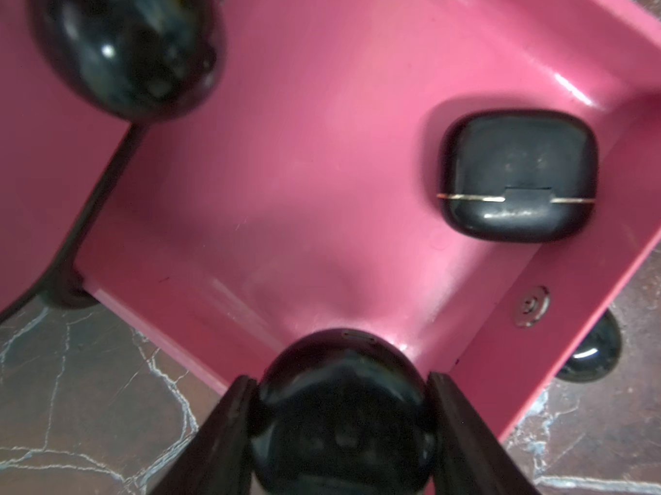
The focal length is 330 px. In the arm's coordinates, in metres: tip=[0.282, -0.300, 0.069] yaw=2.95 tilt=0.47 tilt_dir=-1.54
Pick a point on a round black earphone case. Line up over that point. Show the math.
Round black earphone case: at (342, 417)
Going straight down, the gripper lands at: (341, 386)
Offset right in the picture ~ 0.003 m
Offset up in the picture ~ 0.007 m (measured in the arm's xy plane; from this camera angle, the point appears below the landing spot)
Picture right, in the arm's axes = (cos(yaw), sin(yaw)) = (cos(2.95), sin(2.95)) = (-0.982, 0.190)
Picture up, in the arm's axes = (-sin(yaw), cos(yaw)) = (-0.190, -0.982)
Move = offset right * picture right + offset up * picture up = 0.003 * (-0.982, 0.190) + 0.007 * (-0.190, -0.982) = (-0.004, -0.006) m
New position = tip + move = (0.282, -0.300) + (-0.004, -0.006) = (0.278, -0.306) m
Distance to move = sqrt((-0.004)**2 + (-0.006)**2) = 0.007 m
Lined up already (within 0.02 m)? 0.007 < 0.02, so yes
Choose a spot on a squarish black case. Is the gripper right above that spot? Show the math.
Squarish black case: at (519, 176)
Going straight down, the gripper lands at: (341, 386)
Offset right in the picture ~ 0.058 m
Offset up in the picture ~ 0.058 m
Picture right, in the arm's axes = (cos(yaw), sin(yaw)) = (cos(2.95), sin(2.95)) = (-0.982, 0.190)
Picture up, in the arm's axes = (-sin(yaw), cos(yaw)) = (-0.190, -0.982)
Move = offset right * picture right + offset up * picture up = 0.058 * (-0.982, 0.190) + 0.058 * (-0.190, -0.982) = (-0.068, -0.046) m
New position = tip + move = (0.282, -0.300) + (-0.068, -0.046) = (0.214, -0.346) m
Distance to move = sqrt((-0.068)**2 + (-0.046)**2) = 0.082 m
Lined up (within 0.02 m)? 0.082 >= 0.02, so no
